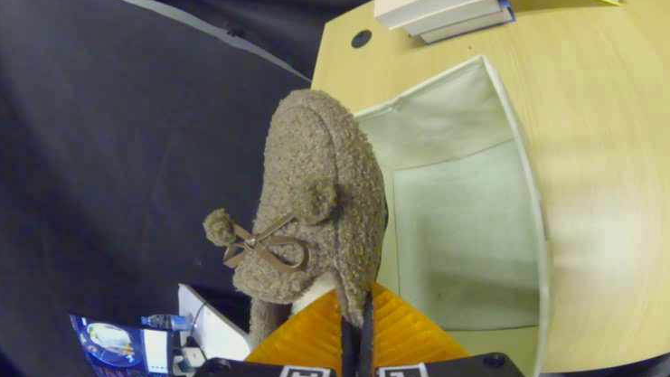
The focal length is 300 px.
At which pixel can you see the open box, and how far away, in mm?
(462, 218), 353 mm

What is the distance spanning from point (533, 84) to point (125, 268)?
109.8 centimetres

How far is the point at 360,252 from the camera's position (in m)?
0.132

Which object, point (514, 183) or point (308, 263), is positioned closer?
point (308, 263)

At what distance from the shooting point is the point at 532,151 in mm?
306

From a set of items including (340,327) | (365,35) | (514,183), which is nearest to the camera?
(340,327)

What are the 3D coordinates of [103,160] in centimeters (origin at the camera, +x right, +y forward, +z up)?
(-65.3, 64.3, 7.9)

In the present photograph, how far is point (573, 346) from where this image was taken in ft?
0.667

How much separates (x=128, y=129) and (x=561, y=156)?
0.960m

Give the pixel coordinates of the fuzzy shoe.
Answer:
(317, 200)

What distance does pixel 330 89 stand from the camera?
0.622m

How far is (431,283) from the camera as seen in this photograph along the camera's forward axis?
1.186ft

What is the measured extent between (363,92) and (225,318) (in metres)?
0.710

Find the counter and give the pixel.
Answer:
(625, 109)

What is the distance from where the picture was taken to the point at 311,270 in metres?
0.130

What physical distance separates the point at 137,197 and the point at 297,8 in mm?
781

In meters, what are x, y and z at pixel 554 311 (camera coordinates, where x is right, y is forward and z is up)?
(0.243, 0.239, -0.166)

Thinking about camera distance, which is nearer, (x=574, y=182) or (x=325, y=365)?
(x=325, y=365)

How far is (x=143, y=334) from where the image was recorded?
0.567 metres

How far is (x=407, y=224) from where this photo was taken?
0.408 metres
